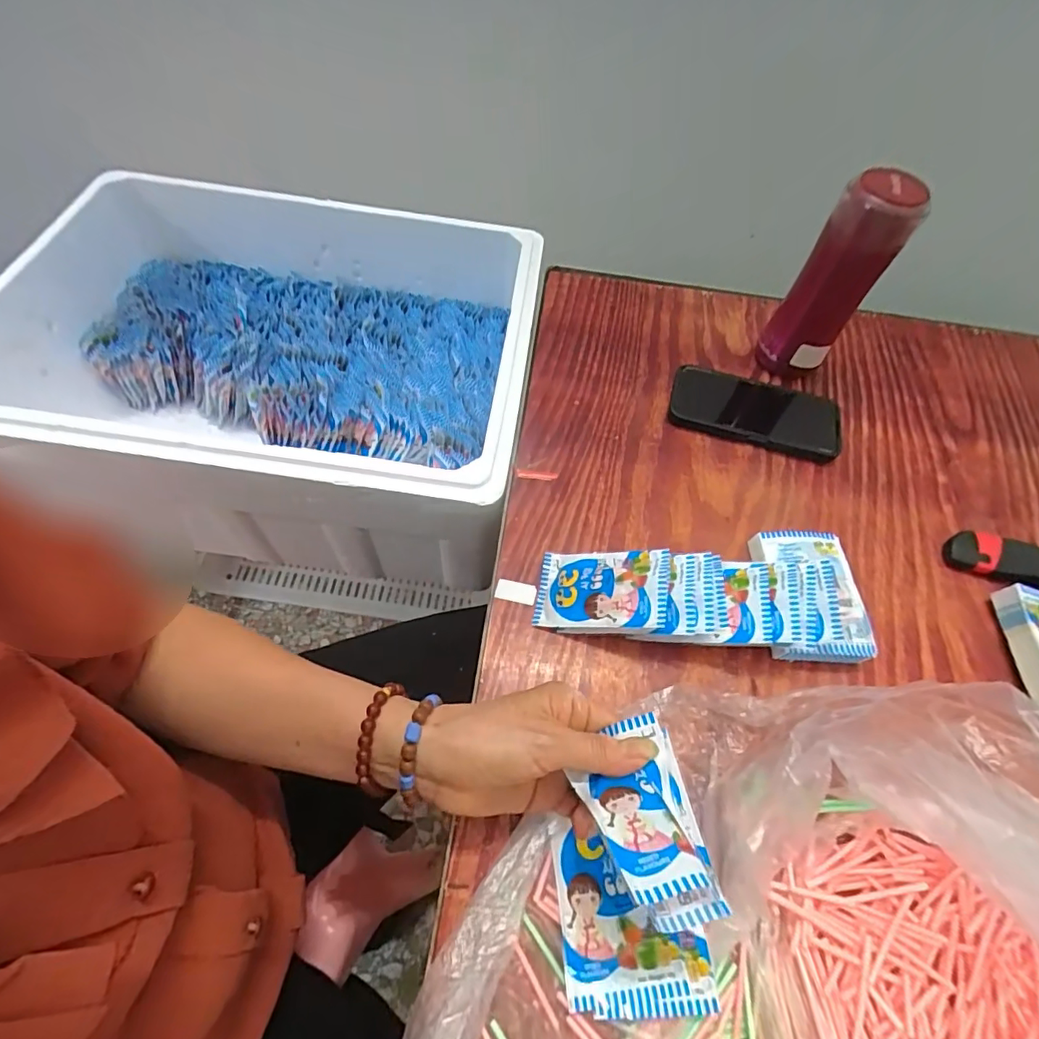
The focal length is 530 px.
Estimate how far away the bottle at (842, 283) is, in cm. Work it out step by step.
Opposite edges: (907, 172), (766, 371)
Real size ≈ 23.7 cm
Size in pixels = √((907 - 766)² + (371 - 172)²) = 244 px
Depth = focal length · real size / size in pixels = 530 · 23.7 / 244 = 51.5 cm
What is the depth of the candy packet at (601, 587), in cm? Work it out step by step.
Opposite edges: (537, 592), (668, 592)
Real size ≈ 10.2 cm
Size in pixels = 668 - 537 = 131 px
Depth = focal length · real size / size in pixels = 530 · 10.2 / 131 = 41.3 cm
